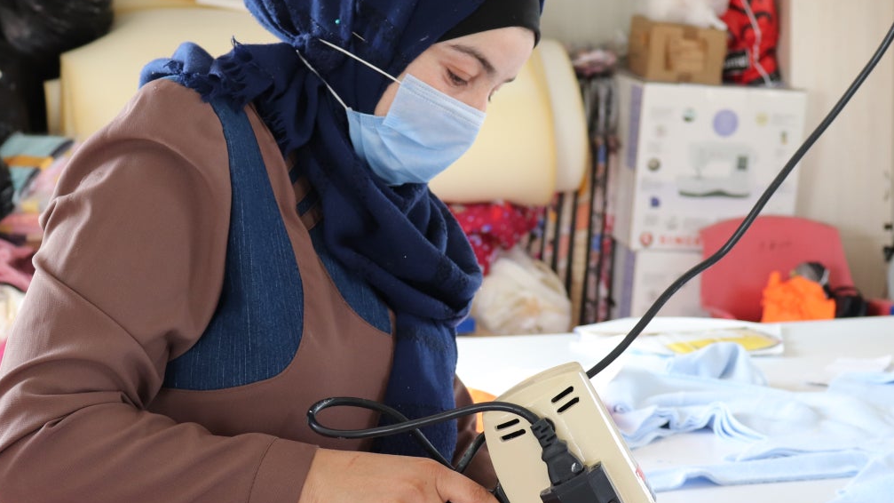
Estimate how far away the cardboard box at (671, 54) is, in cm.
453.1
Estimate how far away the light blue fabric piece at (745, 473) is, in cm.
171.2
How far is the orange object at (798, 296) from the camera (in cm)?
410.5
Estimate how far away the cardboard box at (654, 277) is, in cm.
464.5
